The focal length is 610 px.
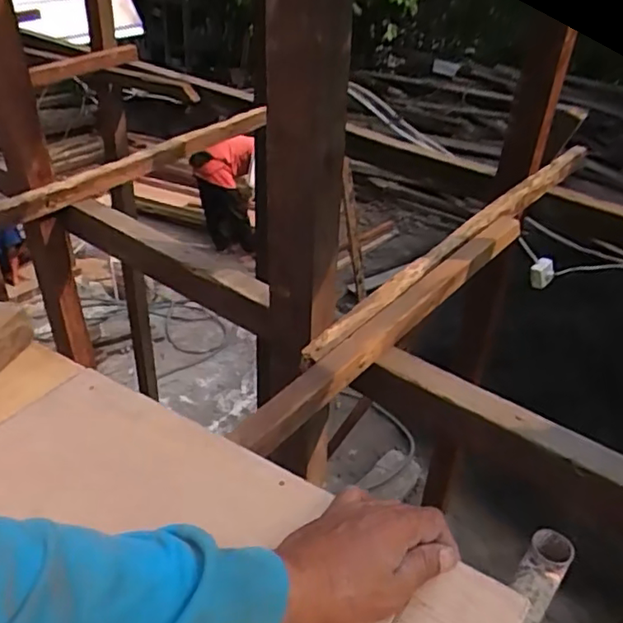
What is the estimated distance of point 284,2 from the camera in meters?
0.62

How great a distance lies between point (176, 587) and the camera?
30.9cm

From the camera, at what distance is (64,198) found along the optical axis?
117.6cm

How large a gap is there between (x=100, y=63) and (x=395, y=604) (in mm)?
1838

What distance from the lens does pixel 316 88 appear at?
2.254 ft

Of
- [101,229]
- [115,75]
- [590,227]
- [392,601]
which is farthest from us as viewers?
[115,75]

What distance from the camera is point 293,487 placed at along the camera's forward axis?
492 millimetres

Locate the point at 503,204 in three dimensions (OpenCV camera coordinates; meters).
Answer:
(0.365, -0.202, 1.155)

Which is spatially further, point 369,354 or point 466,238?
point 466,238

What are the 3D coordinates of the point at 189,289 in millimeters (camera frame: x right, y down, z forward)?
(-201, -36, 1006)

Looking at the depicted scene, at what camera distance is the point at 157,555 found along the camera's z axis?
1.057 ft

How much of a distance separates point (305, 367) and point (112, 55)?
1350 mm

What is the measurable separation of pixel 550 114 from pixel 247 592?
118.4 centimetres

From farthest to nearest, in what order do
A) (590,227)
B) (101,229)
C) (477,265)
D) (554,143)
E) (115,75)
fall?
(115,75) > (590,227) > (554,143) > (101,229) > (477,265)

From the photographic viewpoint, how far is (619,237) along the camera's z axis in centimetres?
152.3

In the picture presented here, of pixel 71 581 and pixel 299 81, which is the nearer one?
pixel 71 581

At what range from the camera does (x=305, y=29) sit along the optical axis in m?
0.64

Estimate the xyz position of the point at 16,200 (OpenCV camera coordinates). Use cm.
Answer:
(-53.9, -20.3, 111.4)

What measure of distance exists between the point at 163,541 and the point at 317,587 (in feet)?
0.32

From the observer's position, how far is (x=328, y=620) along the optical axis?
37.9 centimetres

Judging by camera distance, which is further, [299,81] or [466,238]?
[466,238]

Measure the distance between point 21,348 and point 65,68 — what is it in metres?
1.43

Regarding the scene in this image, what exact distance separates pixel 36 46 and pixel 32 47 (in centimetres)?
4.1
